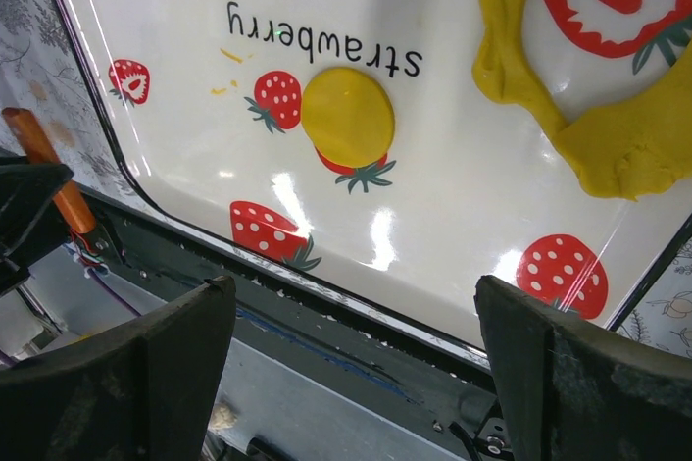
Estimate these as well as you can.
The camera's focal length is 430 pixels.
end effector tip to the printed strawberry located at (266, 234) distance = 7.3 inches
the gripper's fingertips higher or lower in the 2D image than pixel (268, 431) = Higher
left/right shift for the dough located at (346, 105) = Left: 0.2 inches
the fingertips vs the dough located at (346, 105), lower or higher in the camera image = Lower
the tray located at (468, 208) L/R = Right
